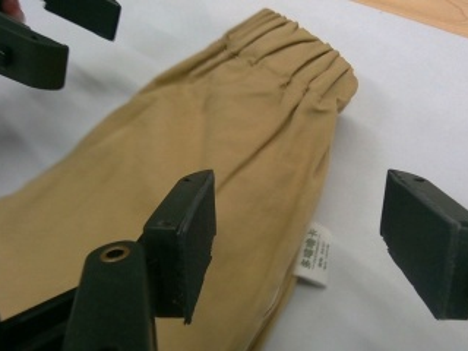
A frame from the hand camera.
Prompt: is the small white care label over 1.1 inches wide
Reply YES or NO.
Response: NO.

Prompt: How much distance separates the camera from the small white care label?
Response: About 5.7 inches.

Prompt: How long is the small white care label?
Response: It's 1.1 inches long.

